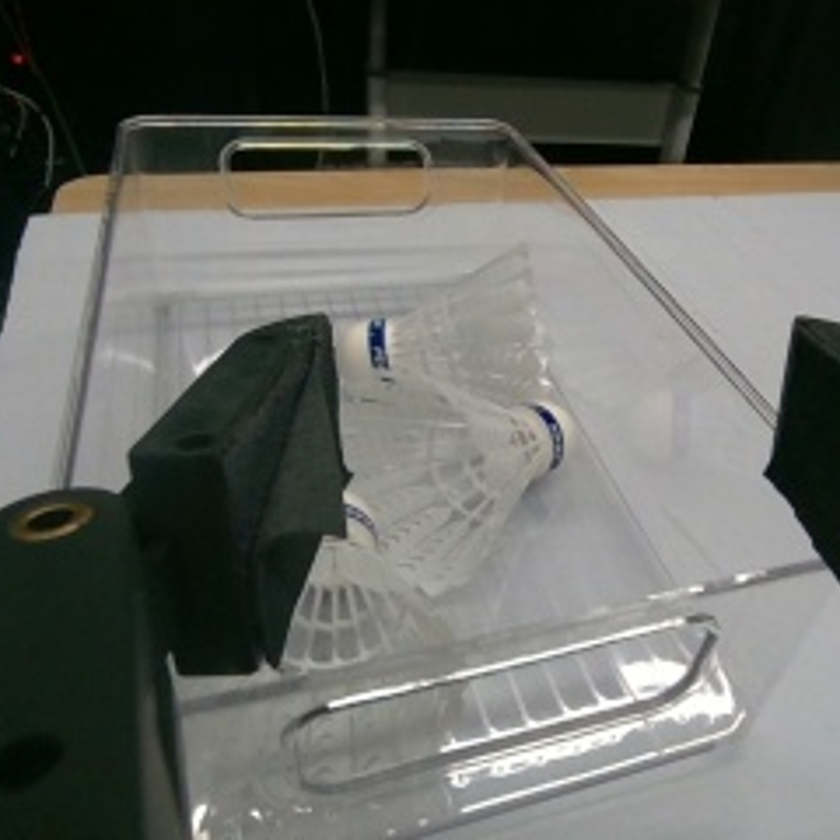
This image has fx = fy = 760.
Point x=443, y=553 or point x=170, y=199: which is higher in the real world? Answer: point x=170, y=199
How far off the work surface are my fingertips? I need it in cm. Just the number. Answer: 12.6
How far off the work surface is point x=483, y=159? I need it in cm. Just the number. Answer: 6.4
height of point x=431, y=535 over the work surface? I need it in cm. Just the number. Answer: 2.0
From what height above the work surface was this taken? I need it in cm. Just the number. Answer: 19.0
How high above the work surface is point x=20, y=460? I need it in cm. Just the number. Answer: 0.0
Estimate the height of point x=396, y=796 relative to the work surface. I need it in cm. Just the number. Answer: 2.4
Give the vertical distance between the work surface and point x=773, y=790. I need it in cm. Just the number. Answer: 0.0
